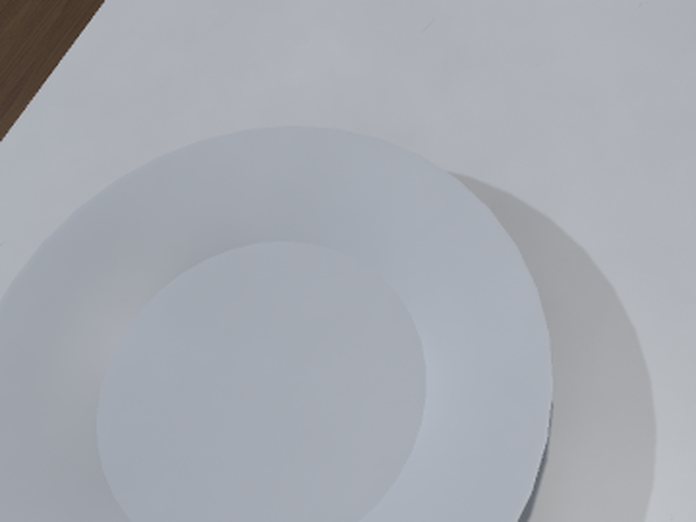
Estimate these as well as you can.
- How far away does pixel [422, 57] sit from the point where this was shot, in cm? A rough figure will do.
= 45
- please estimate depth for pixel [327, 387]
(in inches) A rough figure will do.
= 15
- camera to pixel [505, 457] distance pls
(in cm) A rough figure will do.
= 35
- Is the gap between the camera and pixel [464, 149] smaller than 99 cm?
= Yes
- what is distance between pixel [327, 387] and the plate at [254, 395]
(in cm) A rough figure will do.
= 3
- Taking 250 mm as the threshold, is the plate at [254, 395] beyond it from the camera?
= Yes
